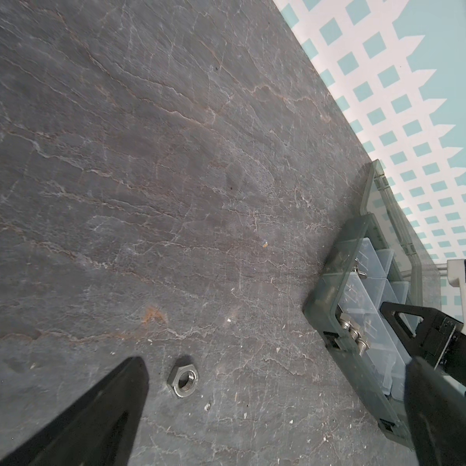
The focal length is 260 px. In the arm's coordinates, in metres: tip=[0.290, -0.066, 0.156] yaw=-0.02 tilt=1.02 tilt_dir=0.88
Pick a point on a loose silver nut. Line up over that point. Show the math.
Loose silver nut: pixel (183, 376)
Spot straight below the gripper: (128, 337)
Error right in the picture ≈ 0.046 m
Error up in the picture ≈ -0.032 m
Picture right, in the arm's axes = (cos(yaw), sin(yaw)) = (cos(-0.02), sin(-0.02)) = (1.000, -0.020)
Picture up, in the arm's axes = (-sin(yaw), cos(yaw)) = (0.020, 1.000)
Move = error right · picture right + error up · picture up = 0.046 · (1.000, -0.020) + (-0.032) · (0.020, 1.000) = (0.045, -0.033) m
Goal = tip + move = (0.290, -0.066) + (0.045, -0.033) = (0.335, -0.099) m
Length of the move = √(0.045² + (-0.033)²) = 0.056 m
Lined up already (within 0.02 m)? 0.056 ≥ 0.02, so no
